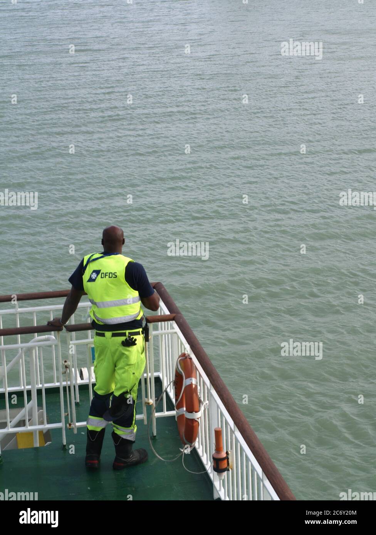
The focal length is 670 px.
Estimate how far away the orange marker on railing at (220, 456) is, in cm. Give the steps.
Edge pixels: (219, 427), (221, 478)
Physical size ≈ 35.5 cm
Apparent size = √((221 - 219)² + (478 - 427)²) = 51 px
Depth = focal length · physical size / apparent size = 670 · 35.5 / 51 = 466.4 cm
